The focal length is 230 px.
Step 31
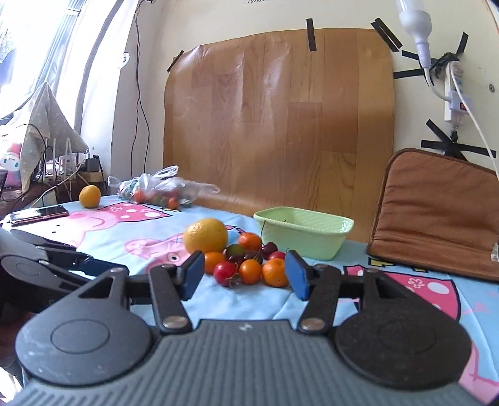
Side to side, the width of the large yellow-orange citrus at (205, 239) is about 0.064m.
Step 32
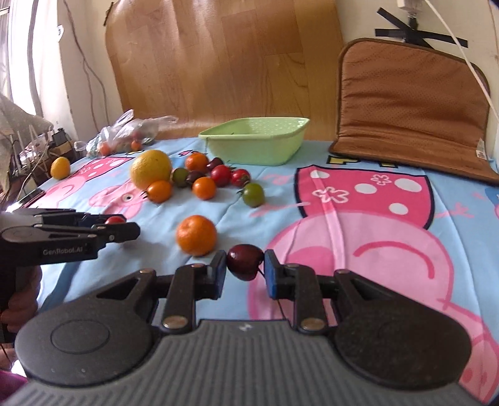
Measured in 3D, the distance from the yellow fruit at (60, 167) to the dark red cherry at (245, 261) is 0.635m.
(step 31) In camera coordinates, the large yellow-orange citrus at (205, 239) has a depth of 0.310m.
